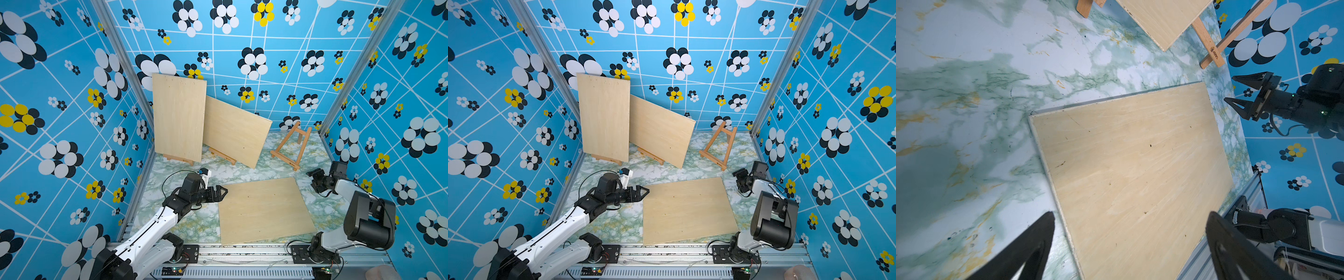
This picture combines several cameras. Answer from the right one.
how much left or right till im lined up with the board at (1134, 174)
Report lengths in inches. 0.4 inches to the right to line up with the board at (1134, 174).
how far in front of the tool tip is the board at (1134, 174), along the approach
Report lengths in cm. That'd be 13.1 centimeters.
